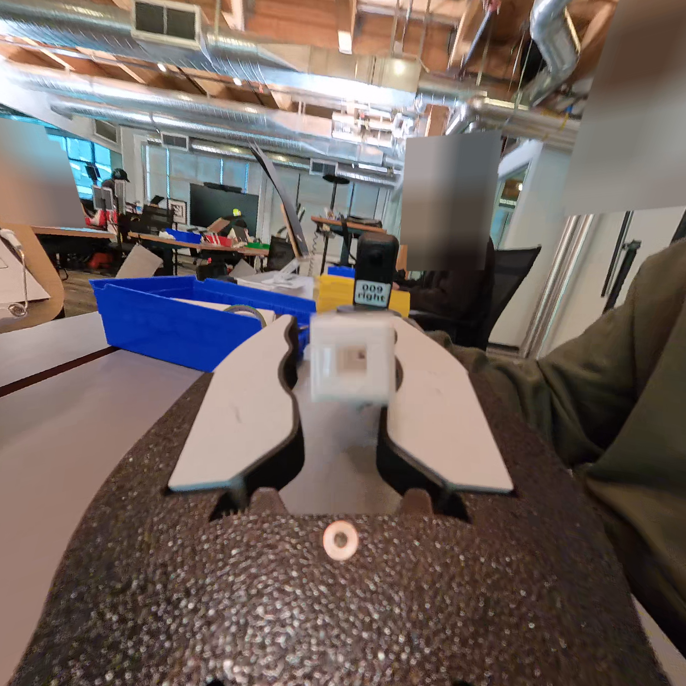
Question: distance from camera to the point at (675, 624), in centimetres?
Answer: ~19.0 cm.

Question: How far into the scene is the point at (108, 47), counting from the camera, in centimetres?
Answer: ~312.0 cm.

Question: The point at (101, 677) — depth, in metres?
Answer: ~0.036 m.

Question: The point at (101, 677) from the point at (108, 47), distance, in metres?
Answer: ~5.133 m.

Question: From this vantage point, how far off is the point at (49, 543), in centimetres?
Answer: ~17.8 cm.

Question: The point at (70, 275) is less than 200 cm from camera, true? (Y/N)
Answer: N.

